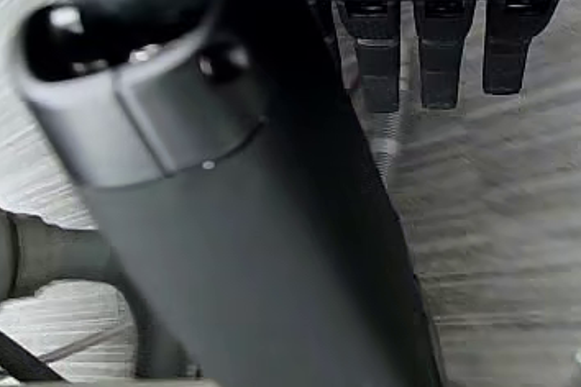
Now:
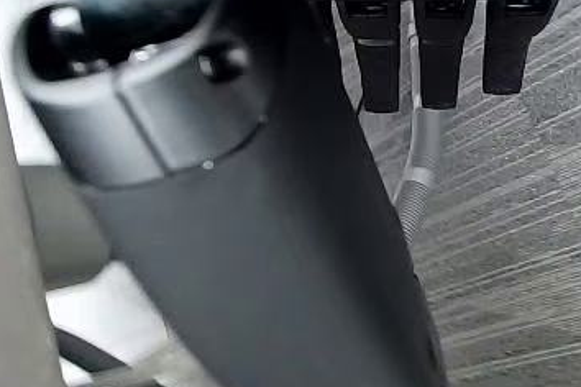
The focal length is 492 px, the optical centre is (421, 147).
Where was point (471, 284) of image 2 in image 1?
hidden
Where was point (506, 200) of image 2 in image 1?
[444, 255]
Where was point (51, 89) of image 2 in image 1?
on the gripper
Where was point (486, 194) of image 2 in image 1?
[427, 244]
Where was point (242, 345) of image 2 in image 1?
on the gripper
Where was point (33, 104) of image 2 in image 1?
on the gripper
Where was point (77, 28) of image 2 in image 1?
on the gripper
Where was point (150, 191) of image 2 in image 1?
on the gripper
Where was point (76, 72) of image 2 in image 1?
on the gripper
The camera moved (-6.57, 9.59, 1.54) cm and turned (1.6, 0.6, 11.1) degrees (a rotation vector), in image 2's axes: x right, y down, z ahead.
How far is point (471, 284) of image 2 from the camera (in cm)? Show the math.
Match in image 1: hidden, so can't triangulate
Estimated depth ≈ 75.7 cm
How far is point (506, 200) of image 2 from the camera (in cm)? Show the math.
Match in image 1: (444, 255)
Lens distortion: small
With the camera's turn undone = (444, 255) rotated by (-1.6, -0.6, -11.1) degrees = (461, 263)
Shift in y = 263 - 200 = 63 px
Pixels from centre = 263 - 147 = 116 px
Depth = (focal length · move down - pixels from centre · move ahead) / shift = (492 · 9.59 - 116 · 1.54) / 63 = (4718.28 - 178.64) / 63 = 4539.64 / 63 = 72.1 cm
